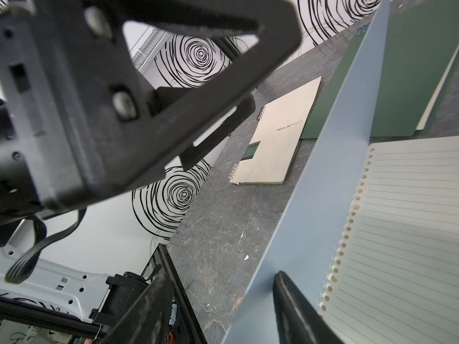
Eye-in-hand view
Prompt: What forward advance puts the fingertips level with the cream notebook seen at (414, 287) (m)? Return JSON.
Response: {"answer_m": 0.046}

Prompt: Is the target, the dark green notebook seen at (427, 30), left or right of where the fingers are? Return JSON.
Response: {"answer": "right"}

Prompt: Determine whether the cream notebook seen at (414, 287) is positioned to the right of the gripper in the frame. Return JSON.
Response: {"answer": true}

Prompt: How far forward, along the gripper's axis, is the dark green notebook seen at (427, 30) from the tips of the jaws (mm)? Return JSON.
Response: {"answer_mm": 291}

